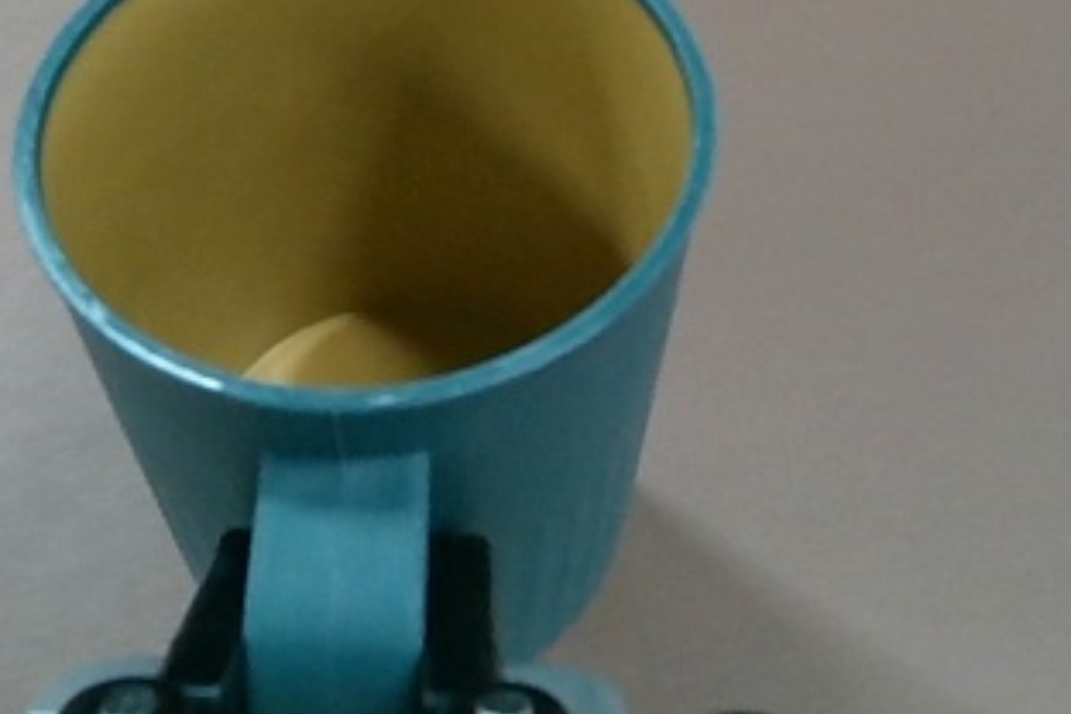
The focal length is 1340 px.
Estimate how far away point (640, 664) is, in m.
0.229
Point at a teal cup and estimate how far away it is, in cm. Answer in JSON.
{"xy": [365, 156], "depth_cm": 21.0}
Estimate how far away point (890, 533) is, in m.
0.240
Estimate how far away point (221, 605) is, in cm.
14.2
